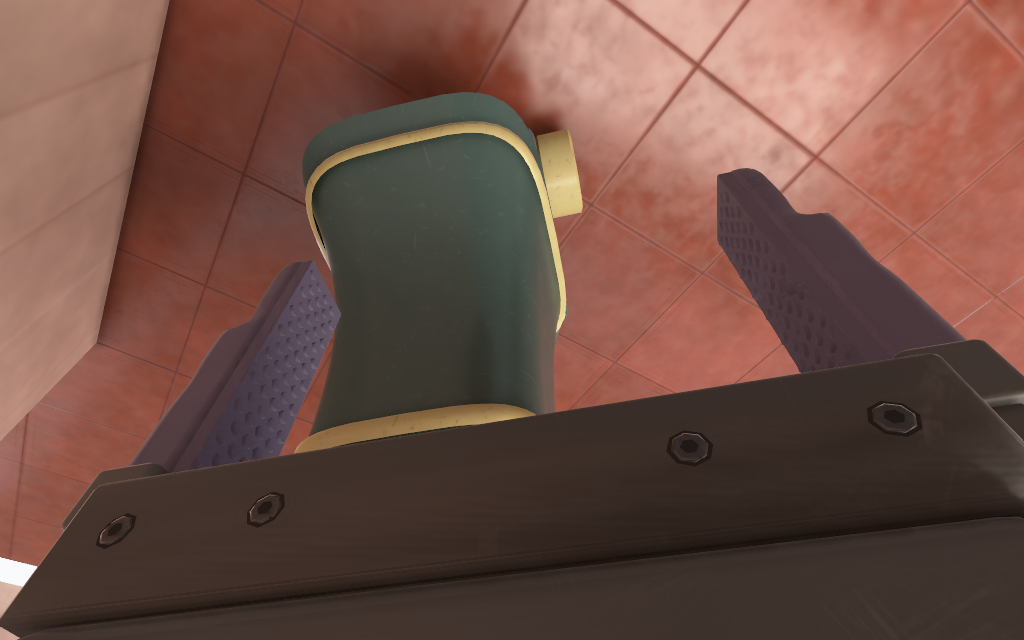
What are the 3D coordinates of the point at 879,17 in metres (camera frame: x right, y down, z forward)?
(0.595, -0.490, 0.875)

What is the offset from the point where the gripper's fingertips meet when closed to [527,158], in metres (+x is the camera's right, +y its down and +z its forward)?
(0.021, -0.198, 0.577)

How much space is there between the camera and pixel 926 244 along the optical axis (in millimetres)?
1124

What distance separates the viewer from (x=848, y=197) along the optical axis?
1.061 meters

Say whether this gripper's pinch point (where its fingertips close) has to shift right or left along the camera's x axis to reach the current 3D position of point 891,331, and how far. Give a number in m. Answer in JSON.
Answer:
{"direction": "right", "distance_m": 0.057}

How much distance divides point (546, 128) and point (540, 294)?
40.5 cm

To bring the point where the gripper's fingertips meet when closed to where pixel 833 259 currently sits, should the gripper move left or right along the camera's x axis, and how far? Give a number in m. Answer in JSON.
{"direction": "right", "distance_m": 0.059}

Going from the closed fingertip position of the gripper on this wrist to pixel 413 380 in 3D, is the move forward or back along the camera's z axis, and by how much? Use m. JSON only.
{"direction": "forward", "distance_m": 0.430}

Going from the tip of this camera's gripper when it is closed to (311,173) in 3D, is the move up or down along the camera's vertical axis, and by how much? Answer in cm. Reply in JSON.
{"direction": "up", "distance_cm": 18.6}

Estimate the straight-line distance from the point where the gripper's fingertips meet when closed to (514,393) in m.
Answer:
0.415

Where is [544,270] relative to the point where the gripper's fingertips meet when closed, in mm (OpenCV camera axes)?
(46, -51, 619)

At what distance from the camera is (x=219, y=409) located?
106 millimetres

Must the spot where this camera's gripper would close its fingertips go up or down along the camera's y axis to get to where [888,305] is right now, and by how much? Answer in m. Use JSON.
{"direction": "down", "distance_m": 0.017}

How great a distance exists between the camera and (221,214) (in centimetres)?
108.1

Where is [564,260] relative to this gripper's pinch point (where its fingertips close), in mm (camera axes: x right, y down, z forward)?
(111, -107, 994)

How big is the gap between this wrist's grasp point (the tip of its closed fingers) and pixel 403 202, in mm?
607

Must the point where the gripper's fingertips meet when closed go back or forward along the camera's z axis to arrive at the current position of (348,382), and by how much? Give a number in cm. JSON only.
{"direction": "forward", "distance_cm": 45.6}

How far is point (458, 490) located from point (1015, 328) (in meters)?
1.677

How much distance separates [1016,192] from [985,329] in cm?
35.8

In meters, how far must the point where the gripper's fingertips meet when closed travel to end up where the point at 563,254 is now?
0.998
